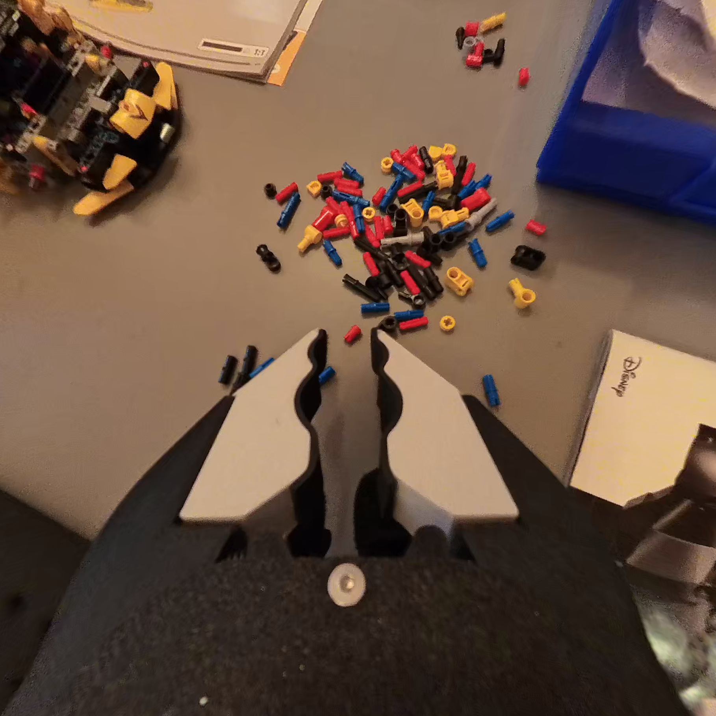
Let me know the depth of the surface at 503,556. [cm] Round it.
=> 6
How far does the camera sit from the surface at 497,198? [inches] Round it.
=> 8
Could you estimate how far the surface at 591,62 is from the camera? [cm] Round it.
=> 12
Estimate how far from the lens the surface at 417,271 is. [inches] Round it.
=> 7
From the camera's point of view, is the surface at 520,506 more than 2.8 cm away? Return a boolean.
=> True
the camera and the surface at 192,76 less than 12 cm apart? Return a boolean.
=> False
